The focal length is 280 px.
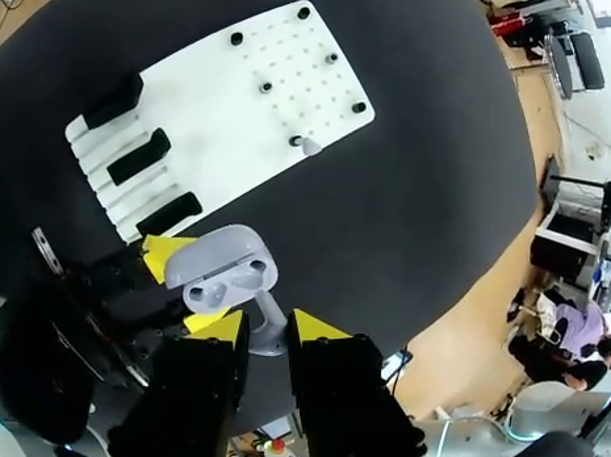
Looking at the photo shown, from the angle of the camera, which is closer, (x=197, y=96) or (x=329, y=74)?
(x=197, y=96)

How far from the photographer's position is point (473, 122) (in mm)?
344

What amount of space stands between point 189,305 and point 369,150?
0.25 m

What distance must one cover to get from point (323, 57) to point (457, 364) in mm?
2255

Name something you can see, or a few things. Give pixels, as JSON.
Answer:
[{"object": "pale earbud", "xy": [264, 336]}]

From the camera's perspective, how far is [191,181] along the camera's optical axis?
0.24 metres

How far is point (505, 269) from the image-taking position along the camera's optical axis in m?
1.61

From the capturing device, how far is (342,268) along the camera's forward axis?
32.3 centimetres

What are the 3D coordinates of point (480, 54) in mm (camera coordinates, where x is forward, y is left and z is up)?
(327, -302, 280)

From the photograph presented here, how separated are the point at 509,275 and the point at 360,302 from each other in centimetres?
198.6

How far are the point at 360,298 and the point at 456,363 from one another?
1.99 m

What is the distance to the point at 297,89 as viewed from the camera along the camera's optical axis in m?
0.25

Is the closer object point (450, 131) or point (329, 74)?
point (329, 74)

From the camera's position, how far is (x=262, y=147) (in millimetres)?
257

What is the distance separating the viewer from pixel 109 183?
0.22 meters

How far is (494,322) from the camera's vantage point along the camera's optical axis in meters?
1.74

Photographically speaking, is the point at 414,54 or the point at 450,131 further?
the point at 450,131

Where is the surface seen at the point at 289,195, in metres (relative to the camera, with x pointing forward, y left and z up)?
(0.282, 0.016, 0.034)
